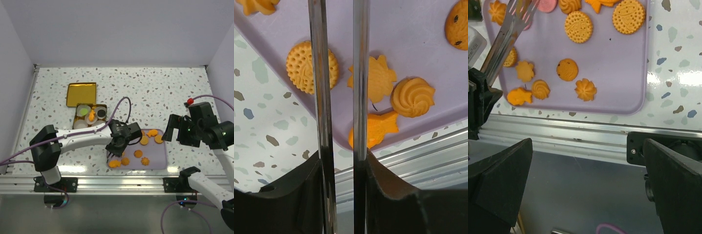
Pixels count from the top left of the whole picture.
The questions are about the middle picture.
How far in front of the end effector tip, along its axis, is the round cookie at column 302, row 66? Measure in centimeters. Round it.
6cm

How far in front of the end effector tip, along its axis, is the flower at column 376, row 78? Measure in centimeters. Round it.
5cm

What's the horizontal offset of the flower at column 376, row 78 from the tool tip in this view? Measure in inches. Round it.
Right by 1in

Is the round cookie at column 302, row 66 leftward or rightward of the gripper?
Left

